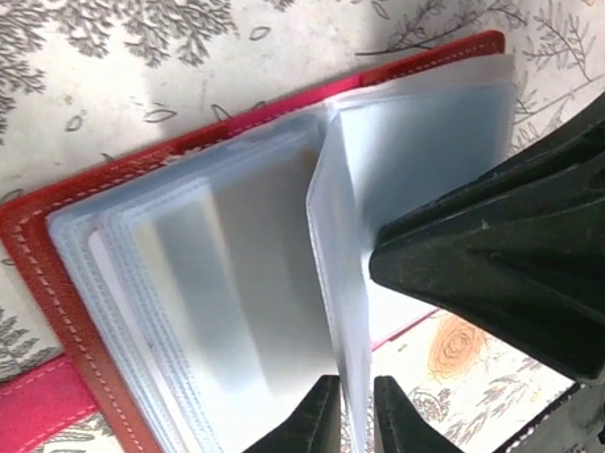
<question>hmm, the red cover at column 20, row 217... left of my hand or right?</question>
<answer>I'm going with left.</answer>
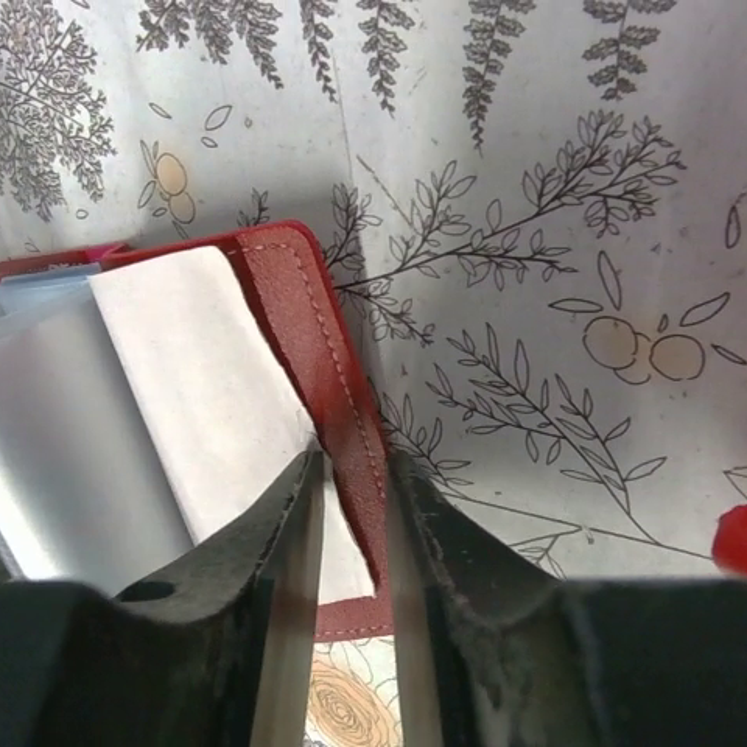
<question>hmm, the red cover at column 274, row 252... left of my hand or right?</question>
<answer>I'm going with left.</answer>
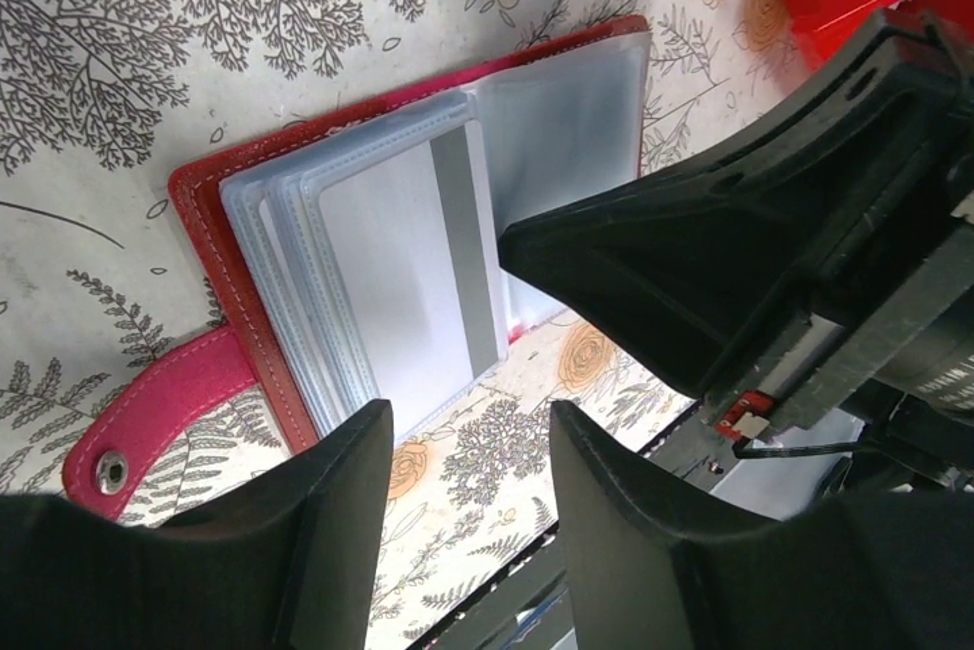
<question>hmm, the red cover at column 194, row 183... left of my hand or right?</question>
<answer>I'm going with left.</answer>
